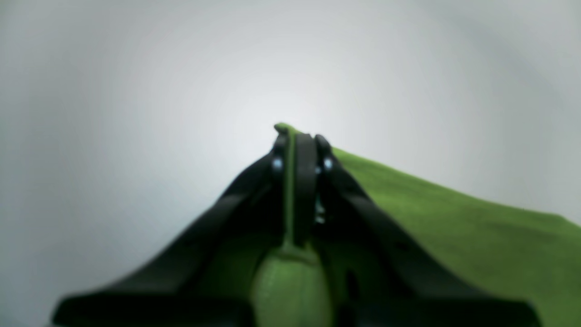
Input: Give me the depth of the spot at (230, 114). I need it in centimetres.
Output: 14.0 centimetres
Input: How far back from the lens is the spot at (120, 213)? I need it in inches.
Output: 4.9 inches
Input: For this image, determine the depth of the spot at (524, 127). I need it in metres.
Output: 0.143 metres
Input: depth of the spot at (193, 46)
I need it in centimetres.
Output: 15.0 centimetres
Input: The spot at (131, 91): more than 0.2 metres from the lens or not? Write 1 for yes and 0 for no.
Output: 0
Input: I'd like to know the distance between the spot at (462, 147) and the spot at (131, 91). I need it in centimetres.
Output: 19.4 centimetres
